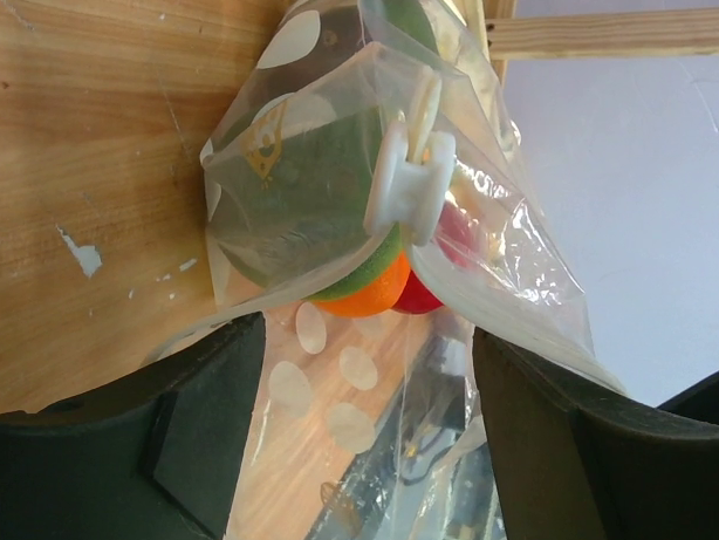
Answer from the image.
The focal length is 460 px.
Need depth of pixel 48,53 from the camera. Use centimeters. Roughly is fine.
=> Pixel 48,53 appears at a camera distance of 12 cm.
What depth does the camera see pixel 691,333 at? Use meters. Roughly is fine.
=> In camera coordinates, pixel 691,333 has a depth of 0.69 m.
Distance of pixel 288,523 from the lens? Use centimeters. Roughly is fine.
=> From the viewpoint of this photo, pixel 288,523 is 28 cm away.
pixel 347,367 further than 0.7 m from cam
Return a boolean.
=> False
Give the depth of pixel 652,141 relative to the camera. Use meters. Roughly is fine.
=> The estimated depth of pixel 652,141 from the camera is 0.64 m.
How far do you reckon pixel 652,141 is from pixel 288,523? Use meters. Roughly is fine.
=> The real-world distance between pixel 652,141 and pixel 288,523 is approximately 0.68 m.
